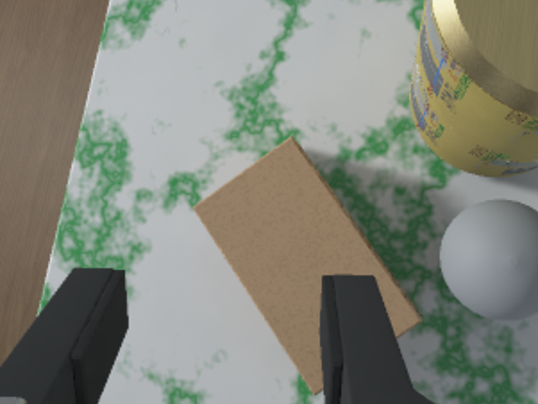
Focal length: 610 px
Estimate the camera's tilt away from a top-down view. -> approximately 11 deg
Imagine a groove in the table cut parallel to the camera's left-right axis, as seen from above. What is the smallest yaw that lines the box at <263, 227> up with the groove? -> approximately 55 deg
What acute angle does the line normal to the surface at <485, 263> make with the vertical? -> approximately 25 deg
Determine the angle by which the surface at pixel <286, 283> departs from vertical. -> approximately 90 deg
